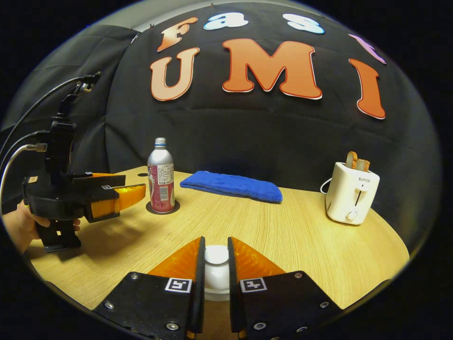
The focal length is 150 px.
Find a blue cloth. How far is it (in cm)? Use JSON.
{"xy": [224, 184], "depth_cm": 55.1}
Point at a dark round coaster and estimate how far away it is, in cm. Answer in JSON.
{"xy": [149, 207], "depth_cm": 40.2}
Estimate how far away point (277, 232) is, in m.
0.311
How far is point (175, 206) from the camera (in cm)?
42.3
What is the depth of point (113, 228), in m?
0.276
